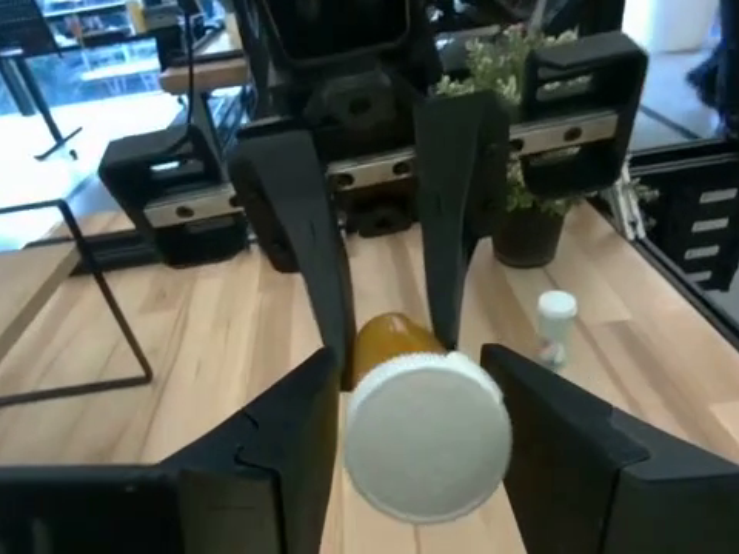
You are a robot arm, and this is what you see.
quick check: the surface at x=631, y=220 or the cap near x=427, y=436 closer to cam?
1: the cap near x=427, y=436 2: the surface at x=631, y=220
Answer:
1
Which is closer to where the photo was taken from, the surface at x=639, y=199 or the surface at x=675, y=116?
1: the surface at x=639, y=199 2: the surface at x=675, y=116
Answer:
1
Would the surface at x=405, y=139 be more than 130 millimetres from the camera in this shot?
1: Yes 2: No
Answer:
1
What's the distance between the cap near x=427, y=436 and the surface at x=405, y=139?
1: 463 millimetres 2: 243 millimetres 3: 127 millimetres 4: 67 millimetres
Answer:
3
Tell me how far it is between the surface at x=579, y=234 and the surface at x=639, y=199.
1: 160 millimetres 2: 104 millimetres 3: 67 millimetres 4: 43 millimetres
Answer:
1
